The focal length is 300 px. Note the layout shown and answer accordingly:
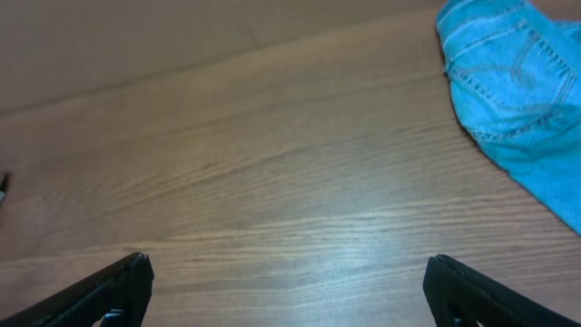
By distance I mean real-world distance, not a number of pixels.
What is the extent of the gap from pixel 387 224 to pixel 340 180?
0.090m

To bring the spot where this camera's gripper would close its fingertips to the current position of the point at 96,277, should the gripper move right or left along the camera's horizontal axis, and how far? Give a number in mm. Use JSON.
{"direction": "left", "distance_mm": 48}

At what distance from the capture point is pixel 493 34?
0.436 m

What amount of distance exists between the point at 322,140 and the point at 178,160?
0.263m

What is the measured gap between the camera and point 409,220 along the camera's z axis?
0.386 metres

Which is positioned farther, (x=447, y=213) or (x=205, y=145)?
(x=205, y=145)

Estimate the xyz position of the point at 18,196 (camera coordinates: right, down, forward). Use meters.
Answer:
(-0.555, 0.071, 0.601)

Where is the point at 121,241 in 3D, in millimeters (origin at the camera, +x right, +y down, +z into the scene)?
(-278, 131, 488)

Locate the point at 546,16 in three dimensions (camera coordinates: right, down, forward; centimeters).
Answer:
(41.4, -23.3, 46.7)

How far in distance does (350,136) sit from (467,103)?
6.68 inches

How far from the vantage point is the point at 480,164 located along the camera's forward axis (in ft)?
1.292

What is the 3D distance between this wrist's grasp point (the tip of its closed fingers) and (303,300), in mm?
316

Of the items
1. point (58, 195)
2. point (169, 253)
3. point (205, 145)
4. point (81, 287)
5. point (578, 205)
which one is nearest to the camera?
point (81, 287)

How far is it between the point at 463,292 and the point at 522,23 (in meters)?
0.533

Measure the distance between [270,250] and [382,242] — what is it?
15.2cm

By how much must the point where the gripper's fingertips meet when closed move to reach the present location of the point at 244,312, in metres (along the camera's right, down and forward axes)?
(-0.057, 0.165, 0.293)

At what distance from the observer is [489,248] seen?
34.9 centimetres

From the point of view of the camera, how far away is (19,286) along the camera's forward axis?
499mm

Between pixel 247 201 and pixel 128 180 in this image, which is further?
pixel 128 180

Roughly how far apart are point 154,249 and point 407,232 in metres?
0.378

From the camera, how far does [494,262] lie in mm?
342

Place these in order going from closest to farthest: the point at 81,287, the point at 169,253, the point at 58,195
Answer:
the point at 81,287 → the point at 169,253 → the point at 58,195

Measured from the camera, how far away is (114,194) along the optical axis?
535 millimetres

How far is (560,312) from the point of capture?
1.009ft

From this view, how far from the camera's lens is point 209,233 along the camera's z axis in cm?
45.2

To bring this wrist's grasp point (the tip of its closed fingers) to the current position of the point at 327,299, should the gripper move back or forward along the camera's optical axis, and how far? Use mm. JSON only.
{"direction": "forward", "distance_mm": 275}
